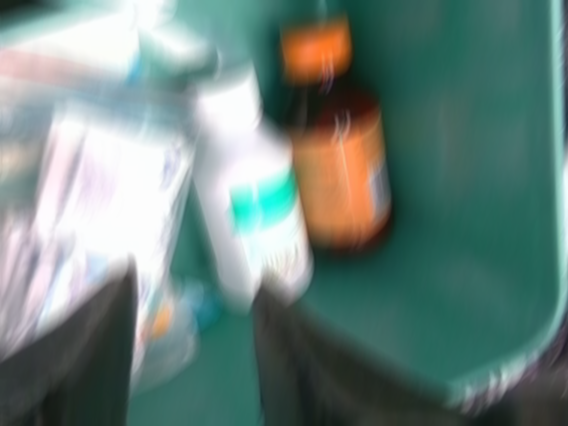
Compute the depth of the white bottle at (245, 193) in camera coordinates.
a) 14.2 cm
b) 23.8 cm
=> b)
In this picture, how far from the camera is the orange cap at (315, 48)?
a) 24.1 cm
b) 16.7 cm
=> a)
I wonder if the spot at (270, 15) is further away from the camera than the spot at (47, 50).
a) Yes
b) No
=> a)
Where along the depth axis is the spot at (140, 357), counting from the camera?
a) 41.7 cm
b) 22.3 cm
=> b)
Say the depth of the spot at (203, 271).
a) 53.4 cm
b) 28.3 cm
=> b)
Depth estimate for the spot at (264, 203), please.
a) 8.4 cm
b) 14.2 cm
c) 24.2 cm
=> c)
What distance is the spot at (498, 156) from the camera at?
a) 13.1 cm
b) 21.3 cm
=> b)
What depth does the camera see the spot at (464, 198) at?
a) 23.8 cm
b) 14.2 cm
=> a)
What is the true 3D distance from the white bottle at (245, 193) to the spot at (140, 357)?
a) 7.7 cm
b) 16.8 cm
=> a)
